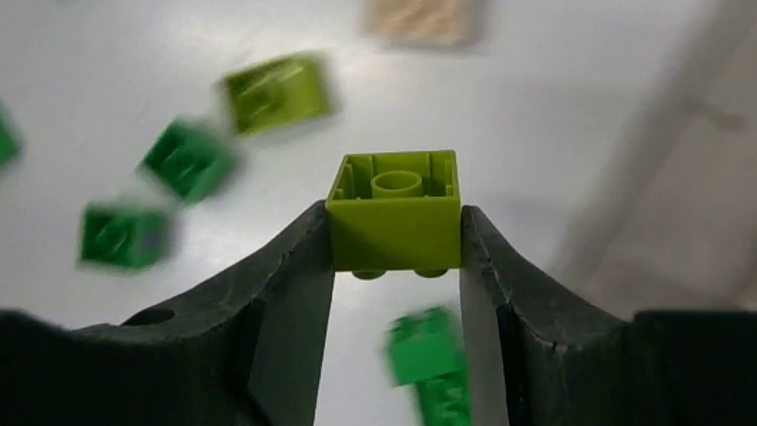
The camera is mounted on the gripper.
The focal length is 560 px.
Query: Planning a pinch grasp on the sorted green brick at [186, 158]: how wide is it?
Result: 37 mm
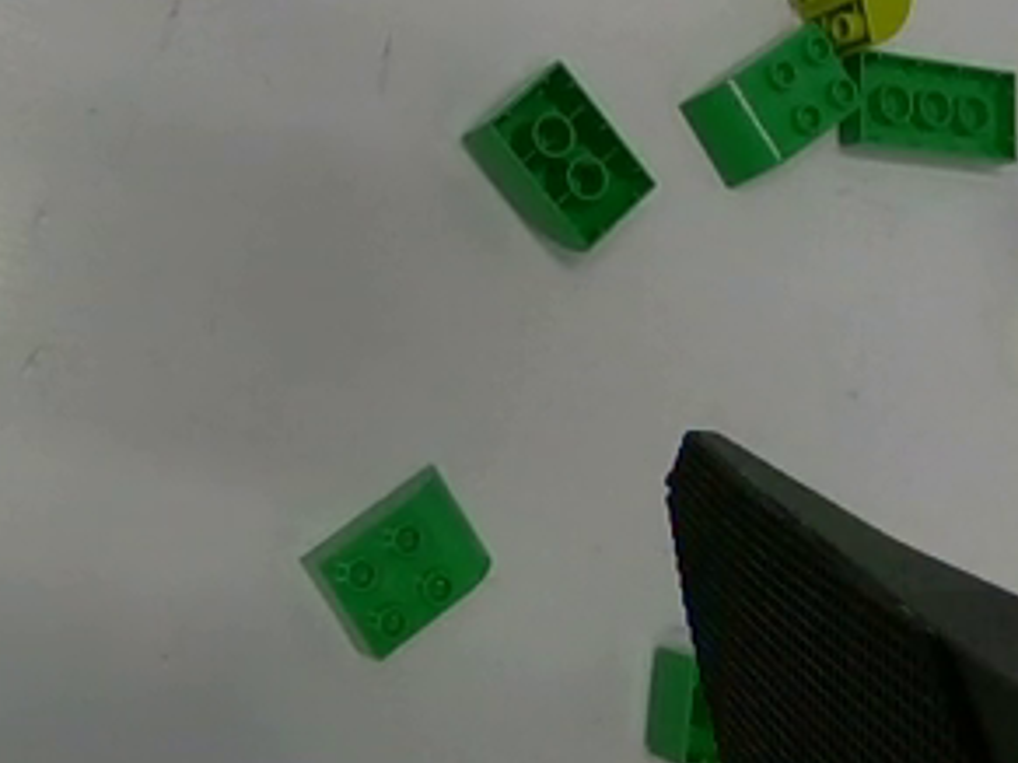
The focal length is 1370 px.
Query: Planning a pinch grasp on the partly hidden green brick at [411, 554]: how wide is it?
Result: 44 mm
